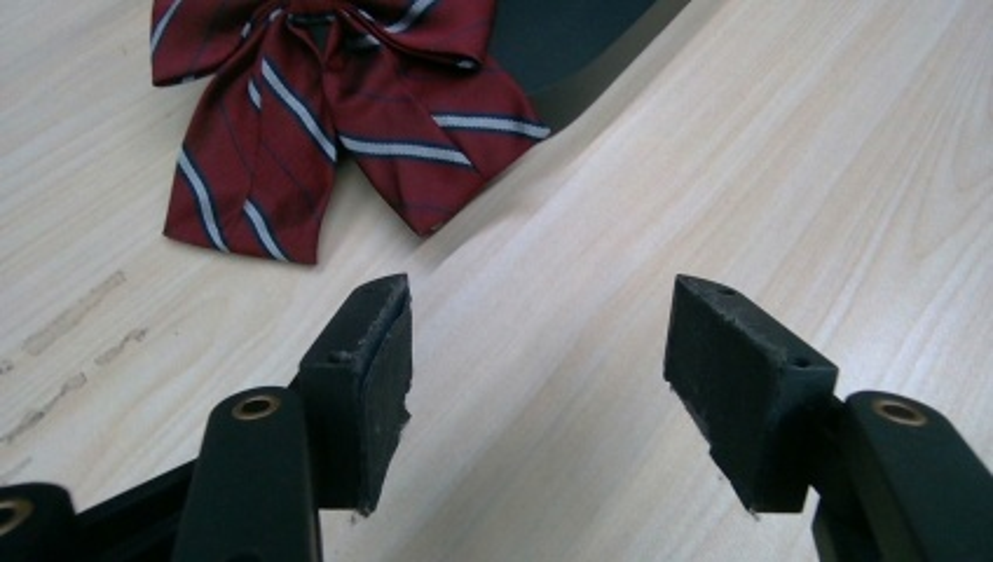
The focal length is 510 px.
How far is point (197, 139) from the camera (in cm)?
18.5
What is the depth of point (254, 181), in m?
0.186
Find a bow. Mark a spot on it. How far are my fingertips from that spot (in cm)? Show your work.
Where the fingertips would meet: at (540, 315), depth ≈ 11.4 cm
Bow: at (366, 78), depth ≈ 17.7 cm
Ahead = object depth − fingertip depth = 17.7 − 11.4 = 6.3 cm
Right of the fingertips ≈ -5.5 cm
Down from the fingertips ≈ -7.9 cm
Total distance = √(ahead² + right² + down²) = √(6.3² + (-5.5)² + (-7.9)²) = 11.5 cm
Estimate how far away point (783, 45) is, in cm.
23.6
